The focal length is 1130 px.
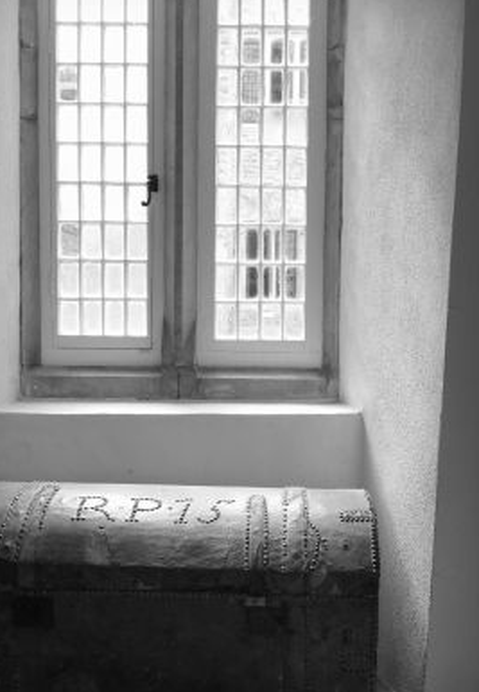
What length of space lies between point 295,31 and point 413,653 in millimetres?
2577

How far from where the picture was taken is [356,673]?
358 centimetres

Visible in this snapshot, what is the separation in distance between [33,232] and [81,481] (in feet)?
3.66

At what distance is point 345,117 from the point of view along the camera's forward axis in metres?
4.79

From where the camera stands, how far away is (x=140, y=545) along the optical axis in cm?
360

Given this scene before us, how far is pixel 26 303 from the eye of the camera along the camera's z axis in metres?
4.88

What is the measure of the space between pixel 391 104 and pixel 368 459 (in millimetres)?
1393

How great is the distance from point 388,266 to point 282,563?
132 cm

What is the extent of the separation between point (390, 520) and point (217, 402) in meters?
0.94

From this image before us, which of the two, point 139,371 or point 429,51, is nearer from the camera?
point 429,51

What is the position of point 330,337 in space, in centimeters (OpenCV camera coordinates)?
(40, -4, 492)

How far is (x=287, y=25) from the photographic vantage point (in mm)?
4782

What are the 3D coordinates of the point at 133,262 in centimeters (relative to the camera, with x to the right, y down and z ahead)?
(-46, -37, 491)

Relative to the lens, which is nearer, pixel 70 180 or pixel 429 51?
pixel 429 51

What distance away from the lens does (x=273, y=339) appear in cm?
494

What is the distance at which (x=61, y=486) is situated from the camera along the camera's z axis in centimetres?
394

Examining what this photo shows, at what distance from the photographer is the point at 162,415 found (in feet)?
14.9

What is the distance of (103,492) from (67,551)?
0.35 metres

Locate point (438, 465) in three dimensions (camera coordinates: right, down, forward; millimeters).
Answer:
(683, 410, 3905)

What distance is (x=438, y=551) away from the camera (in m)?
3.94
